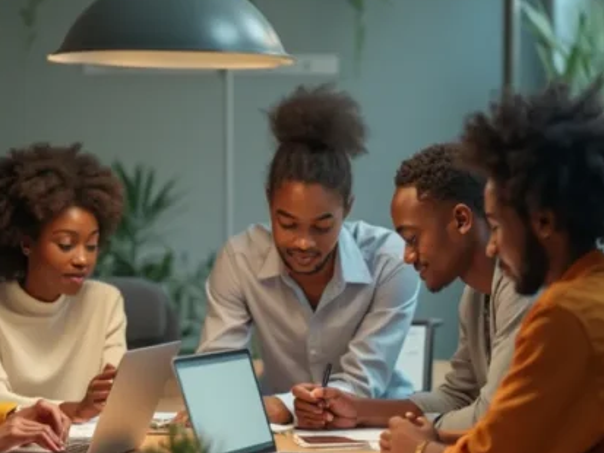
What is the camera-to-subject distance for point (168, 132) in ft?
23.7

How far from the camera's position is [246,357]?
9.29 feet

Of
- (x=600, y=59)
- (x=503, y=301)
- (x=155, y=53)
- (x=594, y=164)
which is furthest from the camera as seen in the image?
(x=600, y=59)

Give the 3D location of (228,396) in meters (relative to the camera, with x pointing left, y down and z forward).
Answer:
(0.13, 0.31, 2.69)

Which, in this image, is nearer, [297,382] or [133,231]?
[297,382]

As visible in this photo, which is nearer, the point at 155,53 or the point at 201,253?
the point at 155,53

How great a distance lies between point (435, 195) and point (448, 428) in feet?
1.59

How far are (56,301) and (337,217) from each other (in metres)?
0.68

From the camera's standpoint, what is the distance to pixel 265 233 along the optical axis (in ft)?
12.1

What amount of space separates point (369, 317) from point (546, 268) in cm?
128

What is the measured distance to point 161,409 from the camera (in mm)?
3348

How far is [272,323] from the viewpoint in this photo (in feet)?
11.8

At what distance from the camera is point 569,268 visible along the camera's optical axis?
221 centimetres

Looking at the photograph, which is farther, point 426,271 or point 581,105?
point 426,271

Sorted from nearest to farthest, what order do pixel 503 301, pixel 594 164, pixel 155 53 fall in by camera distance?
pixel 594 164 → pixel 503 301 → pixel 155 53

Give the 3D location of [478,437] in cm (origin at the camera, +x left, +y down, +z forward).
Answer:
(-25, 30, 217)

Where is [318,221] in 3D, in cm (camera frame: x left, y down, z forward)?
(-4, -1, 347)

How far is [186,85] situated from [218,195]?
55 cm

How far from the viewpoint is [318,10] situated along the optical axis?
724 cm

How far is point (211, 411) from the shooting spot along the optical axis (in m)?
2.63

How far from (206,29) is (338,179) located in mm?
583

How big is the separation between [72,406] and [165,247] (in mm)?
4169

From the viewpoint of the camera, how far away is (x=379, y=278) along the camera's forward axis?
355cm
